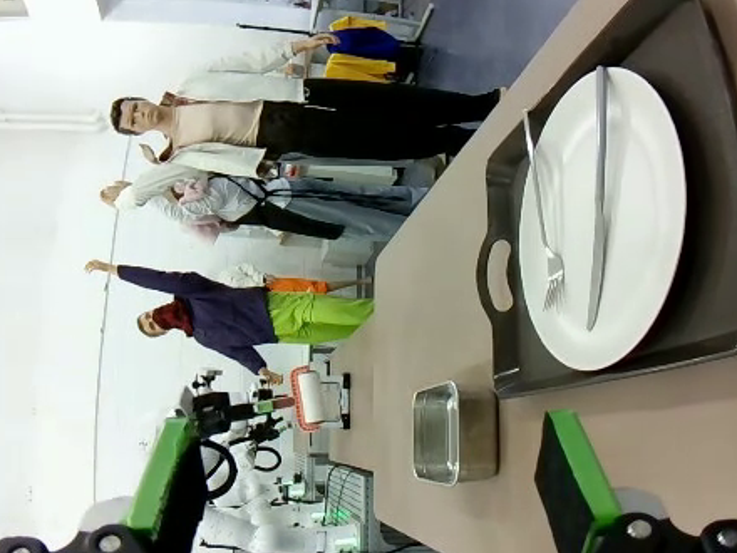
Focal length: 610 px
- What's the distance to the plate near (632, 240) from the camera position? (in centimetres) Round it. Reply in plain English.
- The camera is separated from the plate near (632, 240) by 44 cm.
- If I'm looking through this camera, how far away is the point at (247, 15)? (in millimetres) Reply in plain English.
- The camera sees the point at (247, 15) at a depth of 4261 mm.
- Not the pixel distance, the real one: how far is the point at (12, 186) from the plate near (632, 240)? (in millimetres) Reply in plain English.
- The distance separating the point at (12, 186) and the plate near (632, 240) is roughly 5996 mm.
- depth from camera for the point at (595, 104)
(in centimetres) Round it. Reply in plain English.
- The z-distance from the camera to the point at (595, 104) is 50 cm.
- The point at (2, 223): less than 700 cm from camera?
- Yes
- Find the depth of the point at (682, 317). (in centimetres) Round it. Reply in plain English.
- The range from the camera to the point at (682, 317) is 40 cm.
